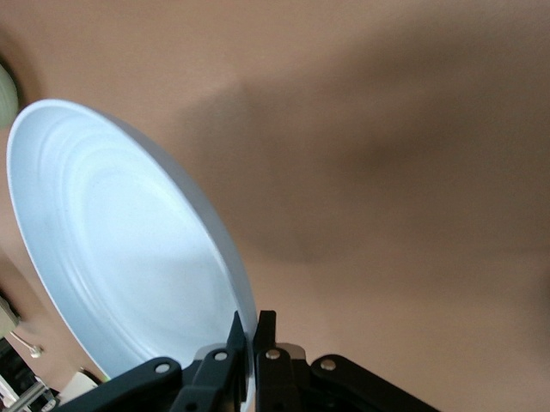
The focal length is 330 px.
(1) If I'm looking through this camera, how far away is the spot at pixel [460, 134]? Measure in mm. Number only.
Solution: 258
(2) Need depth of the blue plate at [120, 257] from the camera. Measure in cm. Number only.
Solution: 22.3
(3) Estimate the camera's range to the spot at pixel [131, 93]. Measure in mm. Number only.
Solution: 403
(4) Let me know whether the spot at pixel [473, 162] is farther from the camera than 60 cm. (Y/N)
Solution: N
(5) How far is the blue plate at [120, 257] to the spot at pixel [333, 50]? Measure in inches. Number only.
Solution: 9.0
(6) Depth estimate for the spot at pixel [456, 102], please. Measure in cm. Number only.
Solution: 24.9
